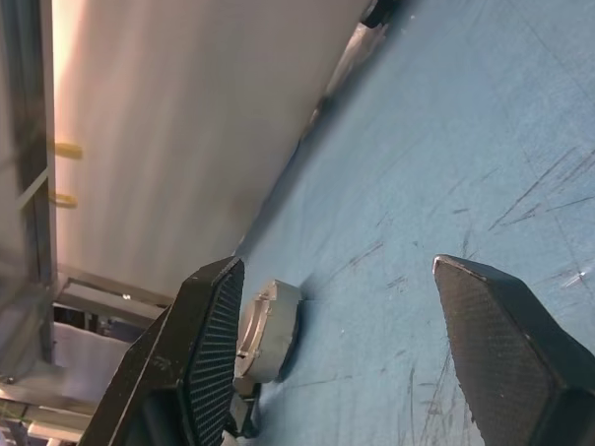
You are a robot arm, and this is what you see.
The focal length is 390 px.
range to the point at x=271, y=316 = 34.9 centimetres
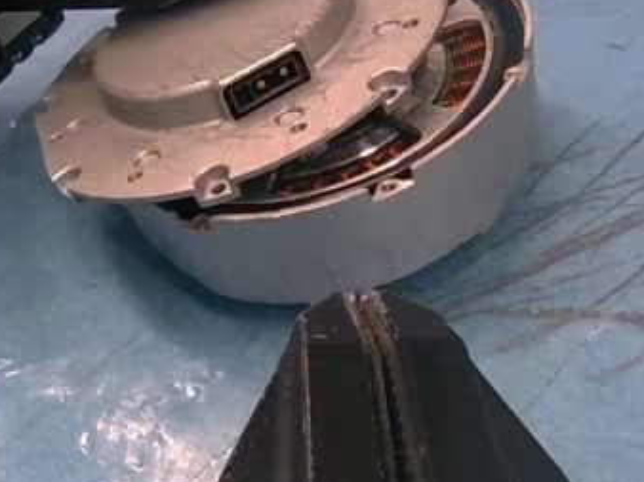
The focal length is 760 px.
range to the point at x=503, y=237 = 15.9 centimetres
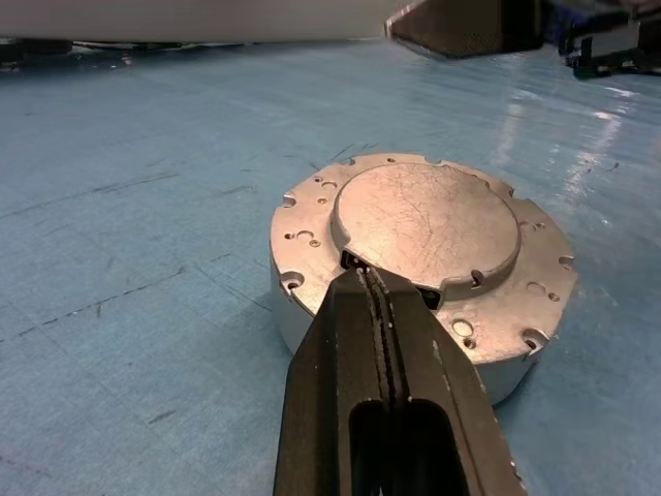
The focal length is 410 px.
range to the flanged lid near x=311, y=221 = 13.7 centimetres
